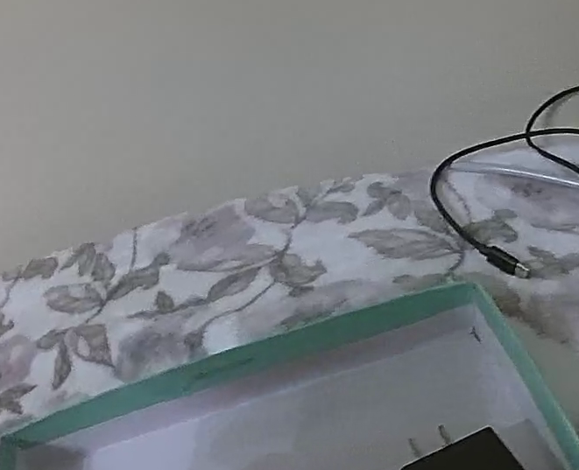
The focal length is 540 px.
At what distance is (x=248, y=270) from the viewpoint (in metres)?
0.31

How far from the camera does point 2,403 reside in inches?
10.83

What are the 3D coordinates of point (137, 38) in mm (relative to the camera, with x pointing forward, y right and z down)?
(350, -104, -143)

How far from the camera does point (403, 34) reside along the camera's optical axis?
356mm

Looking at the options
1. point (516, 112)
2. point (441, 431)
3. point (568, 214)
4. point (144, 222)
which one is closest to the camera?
point (441, 431)

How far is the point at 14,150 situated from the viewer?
0.38 meters

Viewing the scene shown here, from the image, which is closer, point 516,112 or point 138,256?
point 138,256

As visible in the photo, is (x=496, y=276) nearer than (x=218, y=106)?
Yes

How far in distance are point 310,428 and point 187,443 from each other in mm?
55

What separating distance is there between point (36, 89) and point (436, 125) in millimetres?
293

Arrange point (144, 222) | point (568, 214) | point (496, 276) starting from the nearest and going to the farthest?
point (496, 276), point (568, 214), point (144, 222)

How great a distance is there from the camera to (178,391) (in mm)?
225

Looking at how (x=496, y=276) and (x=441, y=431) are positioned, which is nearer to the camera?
(x=441, y=431)

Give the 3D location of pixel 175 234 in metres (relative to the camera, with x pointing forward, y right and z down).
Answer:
(0.361, -0.076, -0.003)

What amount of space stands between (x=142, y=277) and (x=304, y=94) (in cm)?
16.8

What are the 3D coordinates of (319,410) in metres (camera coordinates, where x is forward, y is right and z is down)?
(0.218, 0.012, 0.073)

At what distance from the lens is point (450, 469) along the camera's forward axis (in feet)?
0.52

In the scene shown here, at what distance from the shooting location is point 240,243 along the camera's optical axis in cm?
33.5

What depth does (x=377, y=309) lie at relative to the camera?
0.23 m

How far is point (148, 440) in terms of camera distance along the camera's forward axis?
22.6 centimetres

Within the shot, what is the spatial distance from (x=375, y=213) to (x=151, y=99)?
7.05 inches

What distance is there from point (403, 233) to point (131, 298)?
0.542ft

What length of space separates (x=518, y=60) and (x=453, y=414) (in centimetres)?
28.0
